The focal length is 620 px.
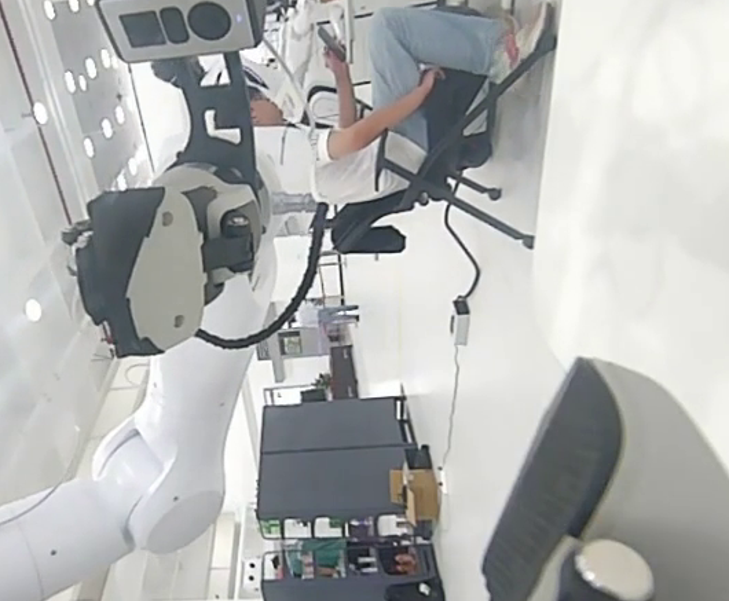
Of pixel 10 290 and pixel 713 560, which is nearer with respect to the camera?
pixel 713 560

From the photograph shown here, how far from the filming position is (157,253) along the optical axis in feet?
0.719

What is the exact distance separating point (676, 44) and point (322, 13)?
256.2 cm

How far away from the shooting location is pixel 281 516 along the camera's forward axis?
5158 mm

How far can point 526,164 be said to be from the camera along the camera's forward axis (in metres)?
2.615

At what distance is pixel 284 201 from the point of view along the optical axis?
1.135 ft

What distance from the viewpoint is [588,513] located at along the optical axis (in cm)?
8.3

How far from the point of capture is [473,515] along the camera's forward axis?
3.967m

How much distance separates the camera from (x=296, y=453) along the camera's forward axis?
5.495 meters

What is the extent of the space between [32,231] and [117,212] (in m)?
6.944

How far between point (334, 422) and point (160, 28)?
5.565m

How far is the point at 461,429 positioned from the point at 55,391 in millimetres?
4466

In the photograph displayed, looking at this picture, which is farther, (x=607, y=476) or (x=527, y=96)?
(x=527, y=96)

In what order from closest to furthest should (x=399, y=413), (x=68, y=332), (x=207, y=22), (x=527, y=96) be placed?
1. (x=207, y=22)
2. (x=527, y=96)
3. (x=399, y=413)
4. (x=68, y=332)

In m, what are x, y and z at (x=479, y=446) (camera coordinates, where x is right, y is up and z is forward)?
(0.637, -0.886, 3.780)

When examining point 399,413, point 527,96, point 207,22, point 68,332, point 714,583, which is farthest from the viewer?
point 68,332

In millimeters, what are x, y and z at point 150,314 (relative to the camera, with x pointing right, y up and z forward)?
(-81, -6, 219)

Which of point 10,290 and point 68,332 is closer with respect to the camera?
point 10,290

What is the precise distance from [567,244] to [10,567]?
0.509 metres

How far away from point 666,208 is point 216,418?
0.358 metres

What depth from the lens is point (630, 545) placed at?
81 mm

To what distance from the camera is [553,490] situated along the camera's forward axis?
0.092 meters

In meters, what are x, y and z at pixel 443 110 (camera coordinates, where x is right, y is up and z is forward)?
(0.265, 0.707, 2.519)
